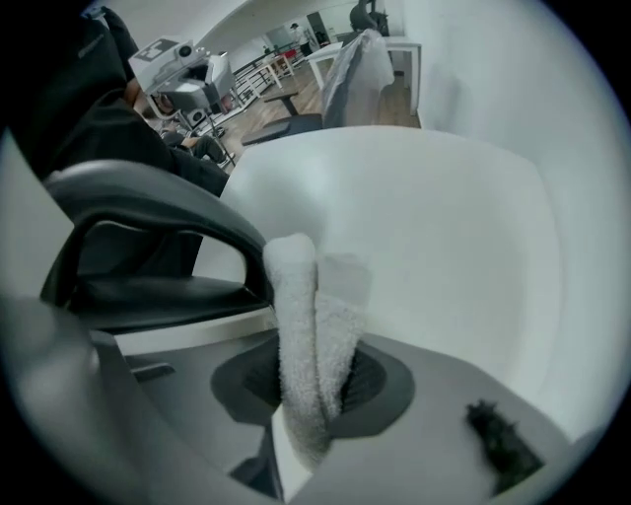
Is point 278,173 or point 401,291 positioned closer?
point 401,291

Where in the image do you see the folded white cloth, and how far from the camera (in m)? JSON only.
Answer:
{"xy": [295, 317], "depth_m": 0.072}

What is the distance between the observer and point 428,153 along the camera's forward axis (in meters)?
0.154

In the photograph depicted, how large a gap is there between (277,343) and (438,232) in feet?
0.566

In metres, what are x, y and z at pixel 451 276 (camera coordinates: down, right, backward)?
(0.025, 0.129, -0.113)

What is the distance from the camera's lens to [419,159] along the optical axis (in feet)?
0.514

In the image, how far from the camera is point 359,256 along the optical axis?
0.485ft

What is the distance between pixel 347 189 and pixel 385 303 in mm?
136

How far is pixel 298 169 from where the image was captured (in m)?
0.217

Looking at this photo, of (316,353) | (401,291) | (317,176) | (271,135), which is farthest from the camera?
(271,135)

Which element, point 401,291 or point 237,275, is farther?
point 237,275

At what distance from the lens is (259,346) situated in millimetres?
69

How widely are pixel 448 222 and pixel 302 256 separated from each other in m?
0.157

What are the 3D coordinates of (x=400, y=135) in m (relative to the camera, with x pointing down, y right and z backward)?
(-0.177, 0.130, -0.177)

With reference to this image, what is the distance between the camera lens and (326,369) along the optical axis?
0.214 feet

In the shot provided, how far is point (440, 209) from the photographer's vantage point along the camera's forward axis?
0.133 metres

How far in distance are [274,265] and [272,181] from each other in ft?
0.623

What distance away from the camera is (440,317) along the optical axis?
107 mm
